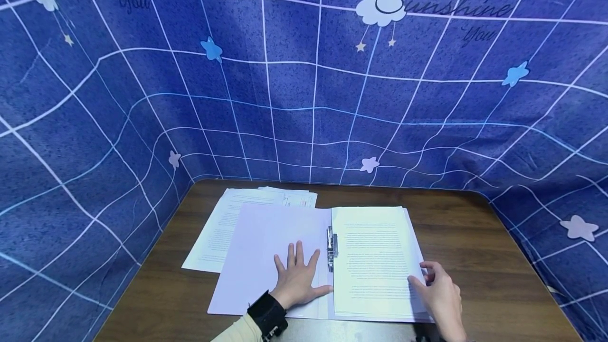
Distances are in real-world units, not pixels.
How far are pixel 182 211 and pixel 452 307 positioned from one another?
72.9 cm

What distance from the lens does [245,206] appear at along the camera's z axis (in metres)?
0.708

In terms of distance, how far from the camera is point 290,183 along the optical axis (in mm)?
790

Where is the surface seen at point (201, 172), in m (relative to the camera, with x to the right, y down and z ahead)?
(-0.368, 0.005, 0.772)

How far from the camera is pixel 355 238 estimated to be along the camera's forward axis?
1.983 feet

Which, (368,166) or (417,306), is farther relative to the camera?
(368,166)

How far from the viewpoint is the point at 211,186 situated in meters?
0.785

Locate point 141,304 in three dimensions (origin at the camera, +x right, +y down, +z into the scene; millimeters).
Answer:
(-380, 335, 510)

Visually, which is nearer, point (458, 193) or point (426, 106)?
point (426, 106)

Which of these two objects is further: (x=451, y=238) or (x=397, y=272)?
(x=451, y=238)

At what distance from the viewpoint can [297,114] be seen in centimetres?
53.5

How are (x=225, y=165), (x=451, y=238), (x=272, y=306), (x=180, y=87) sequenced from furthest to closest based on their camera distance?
(x=225, y=165) > (x=451, y=238) > (x=180, y=87) > (x=272, y=306)

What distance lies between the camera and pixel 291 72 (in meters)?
0.474

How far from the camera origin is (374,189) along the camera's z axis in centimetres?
77.9

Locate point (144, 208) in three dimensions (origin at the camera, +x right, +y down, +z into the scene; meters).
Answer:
(-0.383, 0.096, 0.524)

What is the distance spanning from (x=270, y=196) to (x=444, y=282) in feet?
1.699

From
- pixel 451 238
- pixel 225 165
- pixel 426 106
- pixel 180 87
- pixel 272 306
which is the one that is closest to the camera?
pixel 272 306

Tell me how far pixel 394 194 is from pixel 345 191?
0.166 metres

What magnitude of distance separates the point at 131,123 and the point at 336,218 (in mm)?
555

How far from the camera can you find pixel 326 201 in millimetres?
725

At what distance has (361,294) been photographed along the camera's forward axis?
1.678 feet

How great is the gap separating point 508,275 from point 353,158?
50.1cm

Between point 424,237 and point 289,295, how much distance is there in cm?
41.1
